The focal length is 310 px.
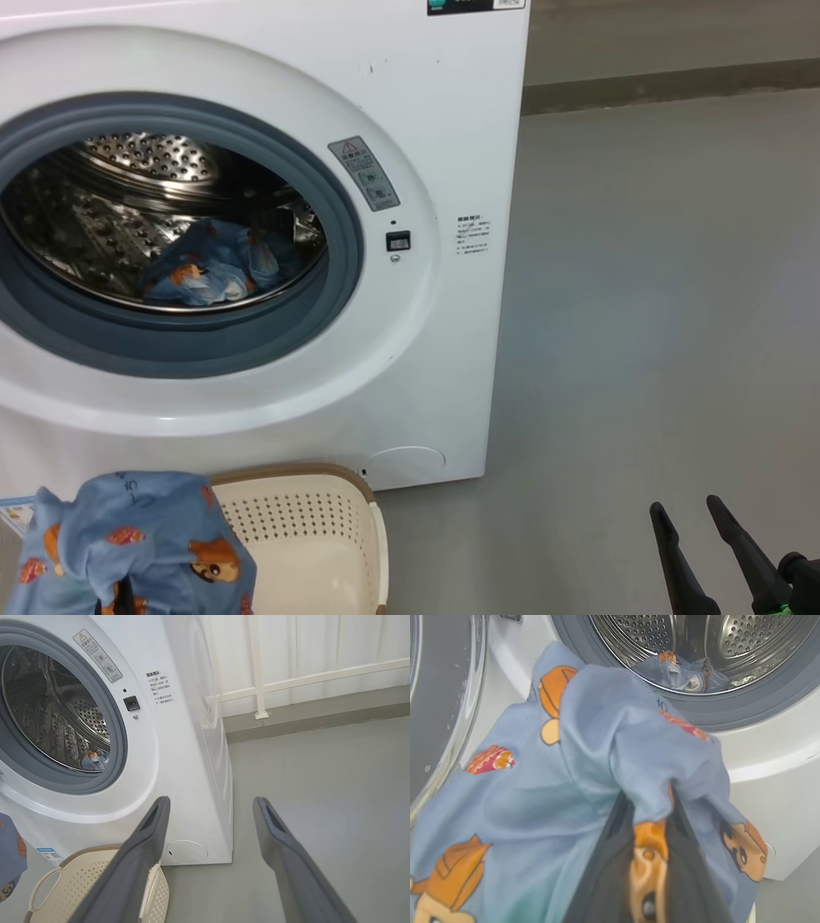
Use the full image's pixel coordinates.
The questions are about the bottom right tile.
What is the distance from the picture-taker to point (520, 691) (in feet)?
1.191

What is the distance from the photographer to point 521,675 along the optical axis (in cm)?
35.7

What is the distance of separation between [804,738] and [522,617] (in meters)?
0.349

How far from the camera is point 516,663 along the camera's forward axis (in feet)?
1.151

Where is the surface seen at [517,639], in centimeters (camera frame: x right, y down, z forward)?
(-10.6, -14.1, 33.3)

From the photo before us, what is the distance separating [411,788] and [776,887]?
1.921ft

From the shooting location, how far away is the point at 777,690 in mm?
311

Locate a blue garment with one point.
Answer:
(605, 732)

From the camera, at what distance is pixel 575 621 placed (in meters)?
0.312

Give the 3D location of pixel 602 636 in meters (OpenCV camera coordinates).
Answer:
(-0.016, -0.167, 0.374)

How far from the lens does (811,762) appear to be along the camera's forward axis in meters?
0.343

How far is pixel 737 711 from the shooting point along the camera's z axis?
33.9cm

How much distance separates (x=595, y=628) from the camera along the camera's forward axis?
35.9 centimetres
